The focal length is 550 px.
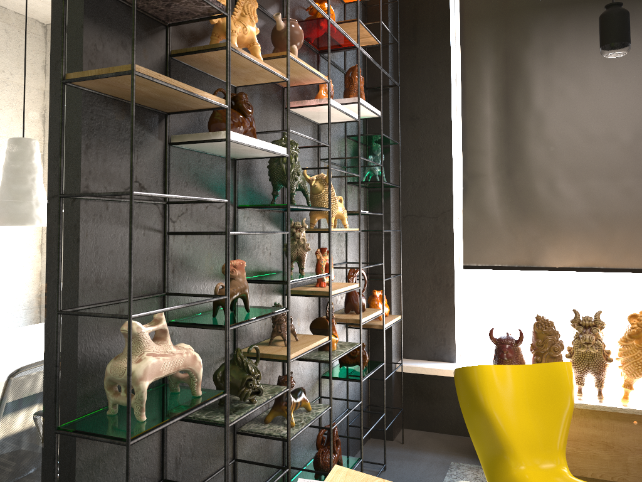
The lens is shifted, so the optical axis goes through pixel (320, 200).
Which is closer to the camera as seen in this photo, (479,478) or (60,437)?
(60,437)

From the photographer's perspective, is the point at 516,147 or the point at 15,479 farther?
the point at 516,147

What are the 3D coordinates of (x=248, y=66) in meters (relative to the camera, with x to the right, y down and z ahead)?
(-0.29, -0.54, 2.25)

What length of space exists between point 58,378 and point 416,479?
275cm

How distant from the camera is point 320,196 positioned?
302 centimetres

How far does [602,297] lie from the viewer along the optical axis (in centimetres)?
426

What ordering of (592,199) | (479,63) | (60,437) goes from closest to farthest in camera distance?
(60,437), (592,199), (479,63)

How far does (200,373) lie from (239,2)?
1.49 meters

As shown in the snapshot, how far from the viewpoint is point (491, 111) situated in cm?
437

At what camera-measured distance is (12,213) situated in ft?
5.09

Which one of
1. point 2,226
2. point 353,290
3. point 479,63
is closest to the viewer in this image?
point 2,226

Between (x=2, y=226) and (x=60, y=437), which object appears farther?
(x=60, y=437)

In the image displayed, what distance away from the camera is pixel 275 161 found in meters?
2.61

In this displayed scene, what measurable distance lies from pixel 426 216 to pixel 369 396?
148 centimetres

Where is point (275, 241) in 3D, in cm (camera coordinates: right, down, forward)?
(-24, 21, 290)

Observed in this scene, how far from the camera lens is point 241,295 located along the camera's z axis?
221 cm

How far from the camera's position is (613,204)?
4.01 m

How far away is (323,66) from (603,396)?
2.74 metres

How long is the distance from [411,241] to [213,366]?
8.37 ft

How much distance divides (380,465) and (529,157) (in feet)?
8.15

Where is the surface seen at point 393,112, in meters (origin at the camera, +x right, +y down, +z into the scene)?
(0.59, -0.71, 4.48)

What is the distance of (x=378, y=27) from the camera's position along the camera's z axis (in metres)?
4.44

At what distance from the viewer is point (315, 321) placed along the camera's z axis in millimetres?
3051
